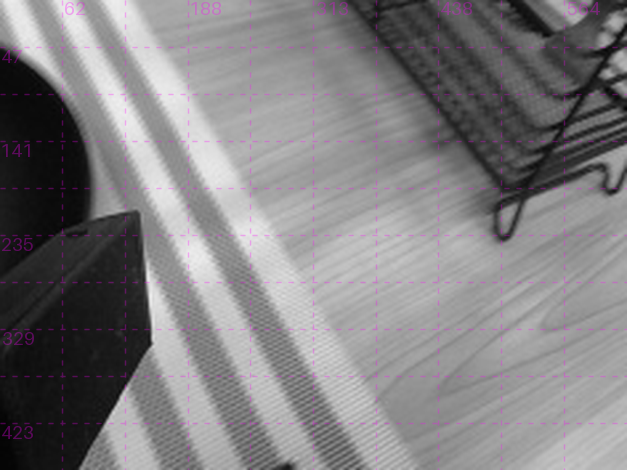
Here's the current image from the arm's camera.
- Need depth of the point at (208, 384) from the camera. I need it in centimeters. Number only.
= 20.1
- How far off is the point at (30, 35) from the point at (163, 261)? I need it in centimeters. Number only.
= 14.7
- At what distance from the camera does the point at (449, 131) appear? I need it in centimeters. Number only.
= 27.0
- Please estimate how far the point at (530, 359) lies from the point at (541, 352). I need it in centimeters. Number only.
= 0.6
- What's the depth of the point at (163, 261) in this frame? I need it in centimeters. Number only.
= 22.4
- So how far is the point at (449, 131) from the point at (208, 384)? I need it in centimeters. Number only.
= 15.8
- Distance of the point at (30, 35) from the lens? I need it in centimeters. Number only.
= 28.4
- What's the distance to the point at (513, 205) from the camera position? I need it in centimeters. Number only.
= 24.9
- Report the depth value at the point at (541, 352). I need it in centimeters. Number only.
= 21.5
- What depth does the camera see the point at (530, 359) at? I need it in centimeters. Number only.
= 21.3
